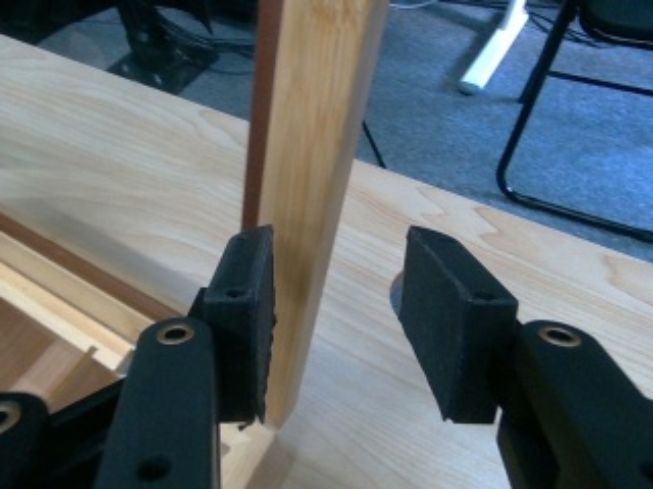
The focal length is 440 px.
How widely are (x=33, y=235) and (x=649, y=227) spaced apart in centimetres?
122.4

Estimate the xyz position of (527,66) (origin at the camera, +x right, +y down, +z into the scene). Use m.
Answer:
(0.623, -0.556, 1.421)

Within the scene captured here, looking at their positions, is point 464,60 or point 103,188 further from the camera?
point 464,60

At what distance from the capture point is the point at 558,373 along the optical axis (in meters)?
0.064

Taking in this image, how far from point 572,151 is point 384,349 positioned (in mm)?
1162

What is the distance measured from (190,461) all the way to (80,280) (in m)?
0.151

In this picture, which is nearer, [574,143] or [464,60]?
[574,143]

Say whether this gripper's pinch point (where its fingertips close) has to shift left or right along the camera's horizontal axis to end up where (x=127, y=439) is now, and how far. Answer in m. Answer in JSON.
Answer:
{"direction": "left", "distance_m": 0.024}

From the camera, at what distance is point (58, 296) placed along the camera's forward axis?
18.2 centimetres

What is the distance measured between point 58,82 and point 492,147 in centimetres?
107.5

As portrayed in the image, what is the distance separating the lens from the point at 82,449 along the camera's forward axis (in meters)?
0.060

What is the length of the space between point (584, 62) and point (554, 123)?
1.101ft

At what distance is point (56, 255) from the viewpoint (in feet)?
0.582

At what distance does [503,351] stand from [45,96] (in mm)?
449

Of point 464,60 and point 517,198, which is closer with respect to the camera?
point 517,198

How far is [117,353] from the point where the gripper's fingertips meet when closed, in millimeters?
106

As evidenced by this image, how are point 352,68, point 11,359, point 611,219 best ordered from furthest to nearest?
point 611,219
point 11,359
point 352,68

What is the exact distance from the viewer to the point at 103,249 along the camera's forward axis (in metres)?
0.287

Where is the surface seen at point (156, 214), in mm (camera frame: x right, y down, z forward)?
(-120, -21, 304)

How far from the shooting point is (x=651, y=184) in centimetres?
112.6

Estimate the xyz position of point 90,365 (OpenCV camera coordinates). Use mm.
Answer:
(-92, 48, 166)

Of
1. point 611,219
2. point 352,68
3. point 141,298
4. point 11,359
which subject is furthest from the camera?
point 611,219

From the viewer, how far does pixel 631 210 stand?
108.2 cm

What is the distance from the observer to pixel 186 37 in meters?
1.416

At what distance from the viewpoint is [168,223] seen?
30.0cm

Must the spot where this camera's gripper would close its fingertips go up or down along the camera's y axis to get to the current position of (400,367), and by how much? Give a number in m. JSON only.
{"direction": "down", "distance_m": 0.058}

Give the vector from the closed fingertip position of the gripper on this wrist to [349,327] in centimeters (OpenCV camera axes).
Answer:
(1.2, 3.9, 14.3)
